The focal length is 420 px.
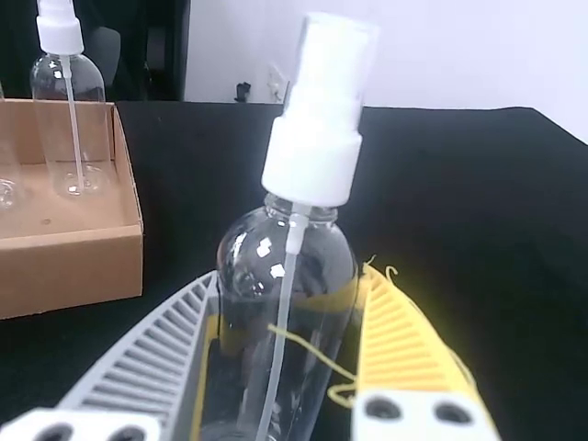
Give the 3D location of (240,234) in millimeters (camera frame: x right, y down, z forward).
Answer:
(-12, 6, 122)

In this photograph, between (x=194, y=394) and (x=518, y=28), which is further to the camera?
(x=518, y=28)

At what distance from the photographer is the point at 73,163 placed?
11.58 inches

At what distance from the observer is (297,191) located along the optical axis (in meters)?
0.103

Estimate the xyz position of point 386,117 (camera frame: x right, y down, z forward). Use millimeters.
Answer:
(139, -131, 562)

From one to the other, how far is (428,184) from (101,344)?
34.8cm

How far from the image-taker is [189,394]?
89 mm

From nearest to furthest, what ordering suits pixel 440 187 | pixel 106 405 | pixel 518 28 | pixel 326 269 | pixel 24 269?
pixel 106 405 → pixel 326 269 → pixel 24 269 → pixel 440 187 → pixel 518 28

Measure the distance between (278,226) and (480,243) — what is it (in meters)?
0.322

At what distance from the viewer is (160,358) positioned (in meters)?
0.091

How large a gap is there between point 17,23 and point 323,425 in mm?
575

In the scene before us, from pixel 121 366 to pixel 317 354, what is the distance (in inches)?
2.09

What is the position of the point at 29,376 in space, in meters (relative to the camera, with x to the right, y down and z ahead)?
(-0.127, 0.081, 0.210)

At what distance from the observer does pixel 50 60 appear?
0.244m

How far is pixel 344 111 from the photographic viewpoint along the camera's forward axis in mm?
99

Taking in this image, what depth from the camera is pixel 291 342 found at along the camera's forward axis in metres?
0.115

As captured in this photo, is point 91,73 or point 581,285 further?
point 581,285

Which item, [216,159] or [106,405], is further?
[216,159]

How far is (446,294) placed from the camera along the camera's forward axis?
1.042ft

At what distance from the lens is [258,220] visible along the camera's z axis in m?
0.119

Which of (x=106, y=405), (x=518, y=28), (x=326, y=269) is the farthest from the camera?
(x=518, y=28)

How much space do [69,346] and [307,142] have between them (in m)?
0.197

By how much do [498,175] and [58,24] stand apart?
0.460m
